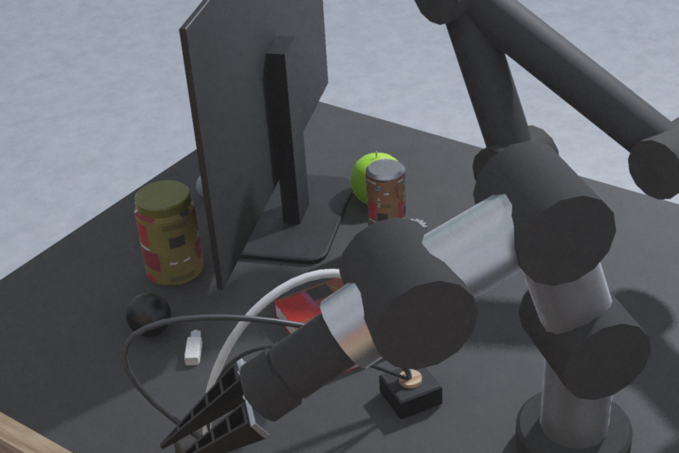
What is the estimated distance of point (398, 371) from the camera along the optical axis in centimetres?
127.9

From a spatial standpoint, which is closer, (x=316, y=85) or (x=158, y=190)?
(x=158, y=190)

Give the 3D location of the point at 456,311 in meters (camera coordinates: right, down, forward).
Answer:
(0.101, 0.073, 0.941)

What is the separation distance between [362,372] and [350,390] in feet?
0.11

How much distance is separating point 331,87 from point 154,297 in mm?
2673

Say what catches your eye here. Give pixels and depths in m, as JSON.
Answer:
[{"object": "monitor", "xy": [260, 129], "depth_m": 1.440}, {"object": "ball", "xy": [148, 313], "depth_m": 1.366}]

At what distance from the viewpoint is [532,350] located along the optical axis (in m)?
1.34

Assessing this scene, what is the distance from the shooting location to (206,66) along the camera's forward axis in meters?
1.22

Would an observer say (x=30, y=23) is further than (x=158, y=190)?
Yes

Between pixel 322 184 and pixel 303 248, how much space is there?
0.17m

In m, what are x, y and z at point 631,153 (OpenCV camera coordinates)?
(0.365, -0.091, 1.357)

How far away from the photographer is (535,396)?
4.014ft

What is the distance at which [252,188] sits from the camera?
4.683 ft

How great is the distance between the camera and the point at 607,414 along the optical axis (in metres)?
1.15

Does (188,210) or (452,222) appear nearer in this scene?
(452,222)

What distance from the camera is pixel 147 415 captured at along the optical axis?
4.206 feet

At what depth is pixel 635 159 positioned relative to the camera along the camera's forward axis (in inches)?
53.43

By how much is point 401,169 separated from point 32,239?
6.800 ft
